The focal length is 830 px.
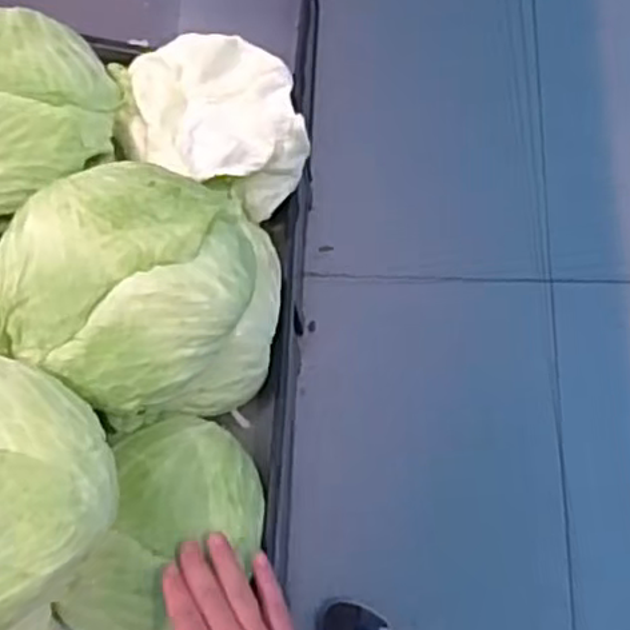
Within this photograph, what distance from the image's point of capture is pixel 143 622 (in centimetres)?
65.5

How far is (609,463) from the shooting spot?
62.58 inches

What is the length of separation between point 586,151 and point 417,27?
21.36 inches

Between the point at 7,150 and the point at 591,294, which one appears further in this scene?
the point at 591,294

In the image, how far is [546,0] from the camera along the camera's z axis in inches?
71.62

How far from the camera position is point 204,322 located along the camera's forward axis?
641 millimetres

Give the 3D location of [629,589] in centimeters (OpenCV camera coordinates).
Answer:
(58.6, 51.1, 153.0)

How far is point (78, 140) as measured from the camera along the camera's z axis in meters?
0.705

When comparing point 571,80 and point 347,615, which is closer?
point 347,615

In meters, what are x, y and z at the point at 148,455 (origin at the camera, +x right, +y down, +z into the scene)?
(-0.134, 0.113, 0.680)

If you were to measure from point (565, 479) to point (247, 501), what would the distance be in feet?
3.364

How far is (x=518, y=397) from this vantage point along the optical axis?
1659 millimetres

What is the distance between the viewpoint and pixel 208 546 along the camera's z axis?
646mm

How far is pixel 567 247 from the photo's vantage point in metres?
1.648

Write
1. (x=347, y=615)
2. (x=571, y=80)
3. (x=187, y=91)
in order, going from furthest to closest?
(x=571, y=80) → (x=347, y=615) → (x=187, y=91)

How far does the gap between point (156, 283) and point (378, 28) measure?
1520mm

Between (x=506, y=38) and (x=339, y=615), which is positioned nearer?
(x=339, y=615)

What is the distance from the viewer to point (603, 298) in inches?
63.51

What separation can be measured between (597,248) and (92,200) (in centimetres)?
121.4

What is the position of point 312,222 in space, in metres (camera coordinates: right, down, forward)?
(-0.004, -0.195, 1.732)

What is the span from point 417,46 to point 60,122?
1410 millimetres

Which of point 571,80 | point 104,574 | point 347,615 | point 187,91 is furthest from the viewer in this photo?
point 571,80

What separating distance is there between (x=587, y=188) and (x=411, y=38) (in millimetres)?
605
